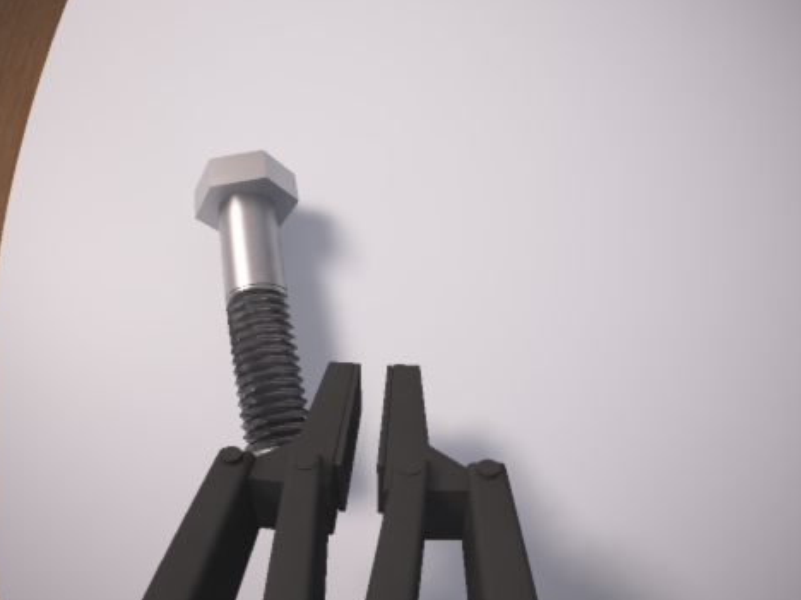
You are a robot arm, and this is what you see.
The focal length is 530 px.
Operator: how far ahead of the gripper tips is the point at (680,81) along its axis
In inches, please. Digits only.
Robot: 5.9
Operator: The bolt seen at (255,291) right of the gripper? Return a boolean.
Robot: False
Operator: You're trying to reach the point at (680,81). Move left or right?
Robot: right
Operator: The point at (427,171) closer than 8.8 inches to the fingertips? Return a boolean.
Robot: True
